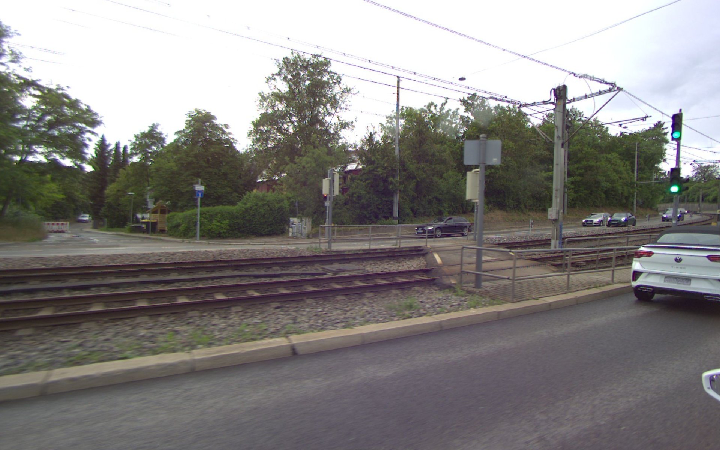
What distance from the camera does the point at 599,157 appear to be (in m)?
55.2

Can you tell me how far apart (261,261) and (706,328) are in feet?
31.2

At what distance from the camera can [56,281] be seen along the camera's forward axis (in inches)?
278

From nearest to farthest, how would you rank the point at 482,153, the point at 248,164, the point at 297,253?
the point at 482,153
the point at 297,253
the point at 248,164

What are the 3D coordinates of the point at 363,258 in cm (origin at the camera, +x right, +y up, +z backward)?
(1, -95, -1177)

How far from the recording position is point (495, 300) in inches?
258

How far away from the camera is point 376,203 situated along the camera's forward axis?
30.0 metres

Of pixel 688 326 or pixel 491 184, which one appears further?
pixel 491 184

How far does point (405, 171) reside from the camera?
98.8 ft

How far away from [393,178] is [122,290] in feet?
79.5

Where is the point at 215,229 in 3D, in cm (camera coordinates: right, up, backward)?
(-1098, -15, -2760)

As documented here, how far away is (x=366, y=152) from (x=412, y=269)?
23.6 metres

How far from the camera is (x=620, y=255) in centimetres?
684

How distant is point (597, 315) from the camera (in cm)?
693

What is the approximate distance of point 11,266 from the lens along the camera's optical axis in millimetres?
8856

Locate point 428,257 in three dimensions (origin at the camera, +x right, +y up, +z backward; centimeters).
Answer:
(213, -92, -1195)

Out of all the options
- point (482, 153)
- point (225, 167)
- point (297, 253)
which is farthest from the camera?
point (225, 167)

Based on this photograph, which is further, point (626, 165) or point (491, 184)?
point (626, 165)

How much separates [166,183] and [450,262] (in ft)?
100.0

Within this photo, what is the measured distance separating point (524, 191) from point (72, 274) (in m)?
41.6

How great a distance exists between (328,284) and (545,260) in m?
7.53

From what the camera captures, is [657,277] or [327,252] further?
[327,252]

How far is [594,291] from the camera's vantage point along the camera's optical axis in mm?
7814
